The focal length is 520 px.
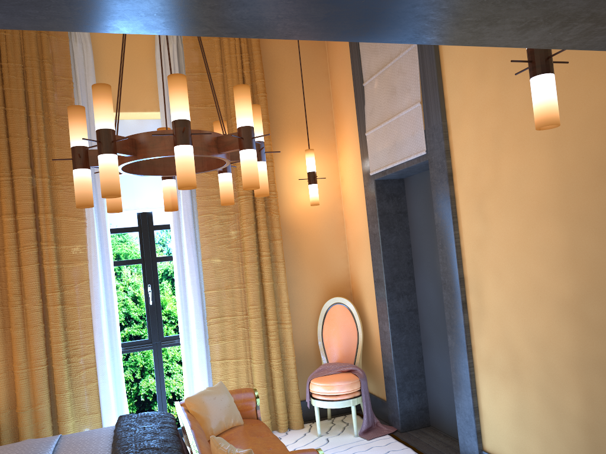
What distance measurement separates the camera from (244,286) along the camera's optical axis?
477cm

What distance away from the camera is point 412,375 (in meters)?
4.50

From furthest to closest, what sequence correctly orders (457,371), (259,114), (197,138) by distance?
(457,371) → (259,114) → (197,138)

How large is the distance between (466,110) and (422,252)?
4.71 ft

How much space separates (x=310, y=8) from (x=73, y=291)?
12.6 ft

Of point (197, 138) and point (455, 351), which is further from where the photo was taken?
point (455, 351)

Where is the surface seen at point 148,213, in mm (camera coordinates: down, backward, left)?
(-234, -4916, 1444)

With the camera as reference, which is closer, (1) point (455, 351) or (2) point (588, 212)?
(2) point (588, 212)

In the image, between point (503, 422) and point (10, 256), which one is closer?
point (503, 422)

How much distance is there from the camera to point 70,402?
4.22m

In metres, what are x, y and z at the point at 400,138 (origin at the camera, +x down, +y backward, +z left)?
(-0.76, -3.99, -0.74)

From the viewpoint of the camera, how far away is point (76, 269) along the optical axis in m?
4.32

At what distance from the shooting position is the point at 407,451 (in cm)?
401

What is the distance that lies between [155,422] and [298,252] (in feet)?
7.17

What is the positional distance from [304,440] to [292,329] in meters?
1.03

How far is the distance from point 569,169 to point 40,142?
3.84 meters

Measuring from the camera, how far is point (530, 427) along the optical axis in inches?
118

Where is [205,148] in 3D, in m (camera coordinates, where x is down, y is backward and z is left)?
(-0.46, -2.69, 0.50)

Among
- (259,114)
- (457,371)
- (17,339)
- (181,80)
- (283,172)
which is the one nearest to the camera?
(181,80)

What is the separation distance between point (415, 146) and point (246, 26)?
2.80m

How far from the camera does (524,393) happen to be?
3.02 metres

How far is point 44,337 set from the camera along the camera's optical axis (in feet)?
13.7

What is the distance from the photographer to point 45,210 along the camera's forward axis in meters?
4.23
